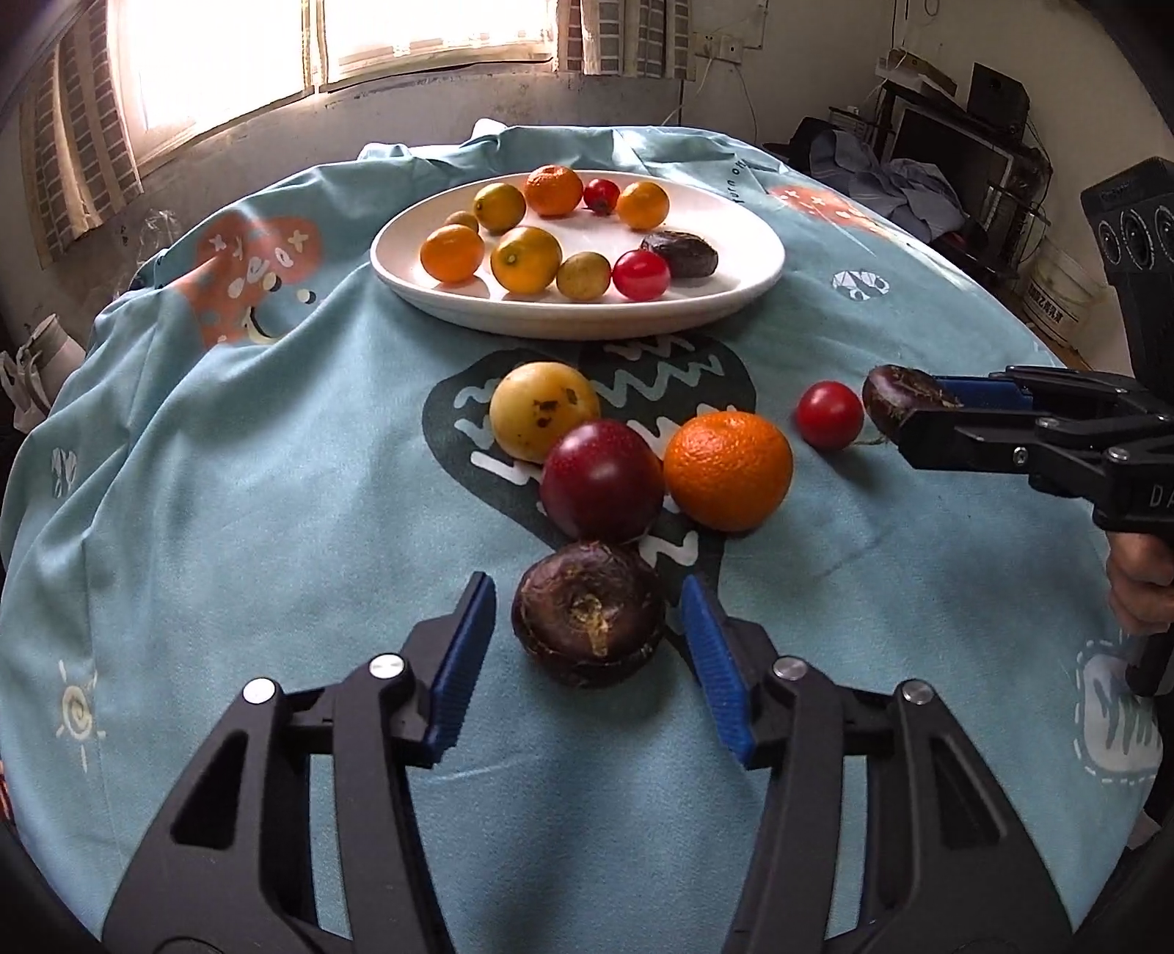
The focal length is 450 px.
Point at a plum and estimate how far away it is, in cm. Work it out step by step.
Pixel: (602, 481)
Edge pixels: (542, 474), (665, 486)
Size in the image = √((665 − 542)² + (486 − 474)²) = 124 px
Actual size ≈ 3.7 cm
Depth = focal length × actual size ÷ size in the image = 450 × 3.7 ÷ 124 = 13.4 cm
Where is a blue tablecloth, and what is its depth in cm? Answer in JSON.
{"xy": [221, 478], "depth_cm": 14.7}
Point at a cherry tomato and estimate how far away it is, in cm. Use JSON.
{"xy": [830, 415], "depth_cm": 16.7}
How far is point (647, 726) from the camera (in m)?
0.11
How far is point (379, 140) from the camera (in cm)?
74.7
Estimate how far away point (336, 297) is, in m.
0.22
